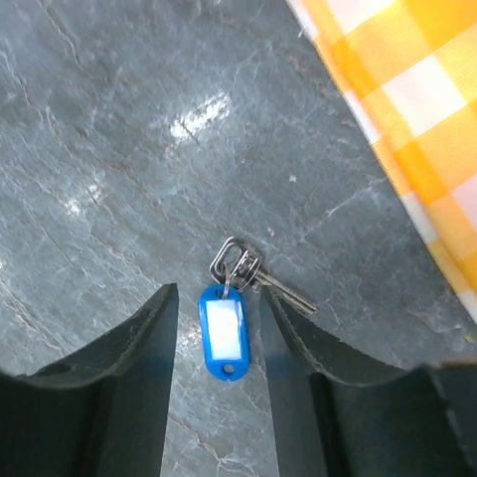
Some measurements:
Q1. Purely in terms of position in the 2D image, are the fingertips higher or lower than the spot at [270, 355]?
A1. Higher.

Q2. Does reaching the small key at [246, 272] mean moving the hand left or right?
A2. Right.

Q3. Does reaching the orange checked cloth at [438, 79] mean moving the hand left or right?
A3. Right.

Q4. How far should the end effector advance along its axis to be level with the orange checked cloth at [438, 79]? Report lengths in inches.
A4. 2.7 in.

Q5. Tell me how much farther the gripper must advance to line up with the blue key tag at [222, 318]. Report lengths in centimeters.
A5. 1.0 cm.

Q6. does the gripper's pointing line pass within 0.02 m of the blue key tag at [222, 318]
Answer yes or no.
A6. No.

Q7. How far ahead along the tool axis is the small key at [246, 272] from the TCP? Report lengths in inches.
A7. 1.0 in.

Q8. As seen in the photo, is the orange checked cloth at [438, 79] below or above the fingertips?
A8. Above.

